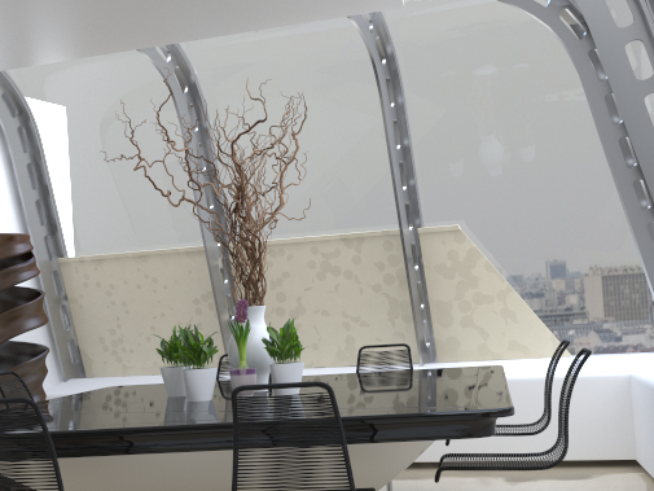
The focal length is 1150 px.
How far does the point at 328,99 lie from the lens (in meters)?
8.38

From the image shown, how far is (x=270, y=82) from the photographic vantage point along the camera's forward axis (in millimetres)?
8462

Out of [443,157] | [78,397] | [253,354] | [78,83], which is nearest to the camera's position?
[253,354]

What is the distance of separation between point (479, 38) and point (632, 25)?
1842mm

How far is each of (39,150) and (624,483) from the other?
17.3 feet

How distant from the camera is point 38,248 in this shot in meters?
9.26

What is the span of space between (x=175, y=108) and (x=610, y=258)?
3.30m

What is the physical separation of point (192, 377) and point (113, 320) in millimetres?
4192

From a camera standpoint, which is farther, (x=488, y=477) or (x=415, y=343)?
(x=415, y=343)

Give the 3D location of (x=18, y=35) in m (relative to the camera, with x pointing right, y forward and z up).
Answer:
(-1.83, 6.98, 1.25)

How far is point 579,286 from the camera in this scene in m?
8.07

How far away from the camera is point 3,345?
8194 millimetres

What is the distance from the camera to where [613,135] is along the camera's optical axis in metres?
7.57

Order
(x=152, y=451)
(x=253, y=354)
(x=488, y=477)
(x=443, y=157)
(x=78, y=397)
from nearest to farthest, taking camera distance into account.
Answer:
(x=152, y=451), (x=253, y=354), (x=78, y=397), (x=488, y=477), (x=443, y=157)

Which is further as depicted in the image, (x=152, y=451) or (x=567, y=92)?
(x=567, y=92)

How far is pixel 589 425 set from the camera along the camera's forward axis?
7585 millimetres

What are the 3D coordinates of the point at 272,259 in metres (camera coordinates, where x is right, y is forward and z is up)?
(-0.41, 8.77, -0.11)

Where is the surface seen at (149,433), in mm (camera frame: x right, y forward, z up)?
(-648, 4188, -687)

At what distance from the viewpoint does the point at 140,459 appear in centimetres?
457

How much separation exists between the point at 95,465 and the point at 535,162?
436cm

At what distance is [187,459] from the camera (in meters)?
4.56

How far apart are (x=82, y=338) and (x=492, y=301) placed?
3.50m
